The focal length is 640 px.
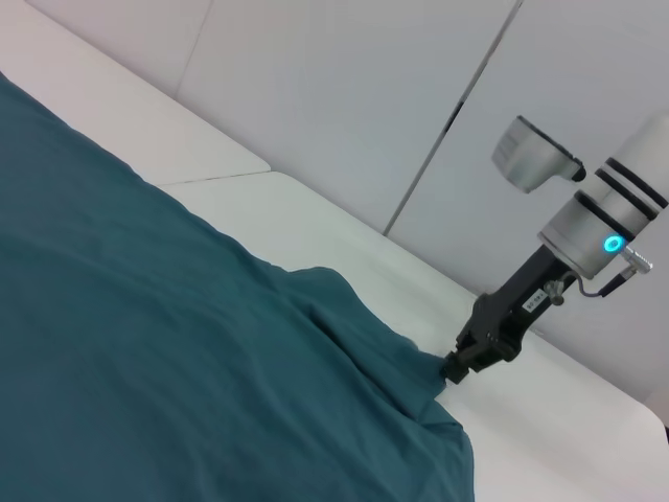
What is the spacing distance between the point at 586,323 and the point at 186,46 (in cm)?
66.3

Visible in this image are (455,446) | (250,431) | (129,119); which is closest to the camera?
(250,431)

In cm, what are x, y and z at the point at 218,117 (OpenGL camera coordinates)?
(-15.7, 19.9, -92.7)

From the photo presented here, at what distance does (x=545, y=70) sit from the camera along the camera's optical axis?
74.7 cm

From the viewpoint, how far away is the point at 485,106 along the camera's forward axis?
78.1 centimetres

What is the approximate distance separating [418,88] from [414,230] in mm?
183

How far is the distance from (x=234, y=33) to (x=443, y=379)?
57.7cm

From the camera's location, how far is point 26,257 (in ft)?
1.434

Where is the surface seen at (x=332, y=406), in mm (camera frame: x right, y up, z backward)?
(4, -108, -454)

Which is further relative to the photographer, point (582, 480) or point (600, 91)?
point (600, 91)

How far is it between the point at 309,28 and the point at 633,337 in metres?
0.564

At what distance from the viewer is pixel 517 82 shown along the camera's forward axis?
0.761 meters

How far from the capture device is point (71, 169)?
0.585 metres

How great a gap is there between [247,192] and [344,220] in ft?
0.478

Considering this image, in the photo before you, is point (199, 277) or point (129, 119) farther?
point (129, 119)

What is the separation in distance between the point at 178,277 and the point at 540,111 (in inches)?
19.11

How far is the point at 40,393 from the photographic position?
0.340 m

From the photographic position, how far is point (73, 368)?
0.367 metres

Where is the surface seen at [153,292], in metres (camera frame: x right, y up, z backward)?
(-0.129, -0.028, -0.472)

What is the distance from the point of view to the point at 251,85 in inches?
35.29

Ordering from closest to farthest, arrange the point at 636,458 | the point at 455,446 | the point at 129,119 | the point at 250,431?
1. the point at 250,431
2. the point at 455,446
3. the point at 636,458
4. the point at 129,119

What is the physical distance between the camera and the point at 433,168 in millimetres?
821

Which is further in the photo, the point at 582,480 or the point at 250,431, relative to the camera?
the point at 582,480
